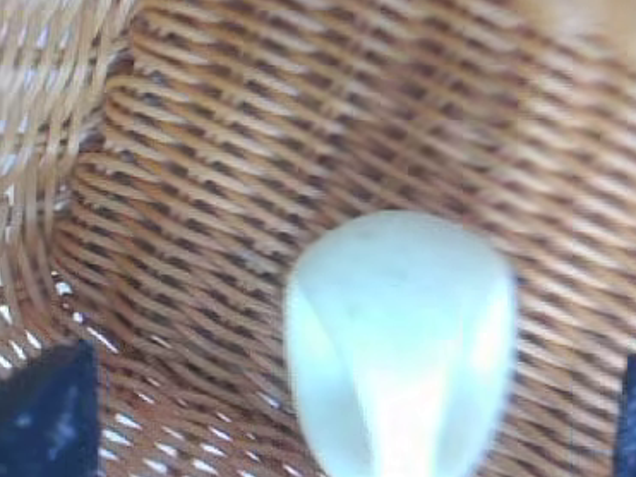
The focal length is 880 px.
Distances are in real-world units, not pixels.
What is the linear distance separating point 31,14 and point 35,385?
11.1cm

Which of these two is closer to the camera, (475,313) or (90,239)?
(475,313)

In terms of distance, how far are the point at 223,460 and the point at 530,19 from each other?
0.128 meters

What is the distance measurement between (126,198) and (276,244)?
41 mm

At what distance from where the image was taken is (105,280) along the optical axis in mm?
229

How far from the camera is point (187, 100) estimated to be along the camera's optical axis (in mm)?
211

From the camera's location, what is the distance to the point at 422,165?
202mm

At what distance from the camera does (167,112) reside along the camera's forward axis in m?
0.213

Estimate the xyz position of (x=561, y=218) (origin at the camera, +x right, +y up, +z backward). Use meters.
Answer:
(0.056, 0.004, -0.198)

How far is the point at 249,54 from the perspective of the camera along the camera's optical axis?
8.04 inches

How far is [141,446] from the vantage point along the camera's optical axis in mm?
216

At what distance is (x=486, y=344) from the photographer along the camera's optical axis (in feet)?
0.567

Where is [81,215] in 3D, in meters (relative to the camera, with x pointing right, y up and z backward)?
(-0.060, 0.006, -0.225)

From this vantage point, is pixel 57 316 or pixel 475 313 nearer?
pixel 475 313

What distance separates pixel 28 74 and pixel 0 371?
2.87 inches

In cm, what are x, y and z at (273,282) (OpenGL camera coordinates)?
(-1.1, -1.1, -21.7)

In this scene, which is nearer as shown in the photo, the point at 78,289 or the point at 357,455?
the point at 357,455

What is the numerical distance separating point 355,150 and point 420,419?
0.069 m

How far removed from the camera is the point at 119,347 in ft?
0.764

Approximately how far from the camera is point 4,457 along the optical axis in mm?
94

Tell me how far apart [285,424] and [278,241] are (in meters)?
0.048
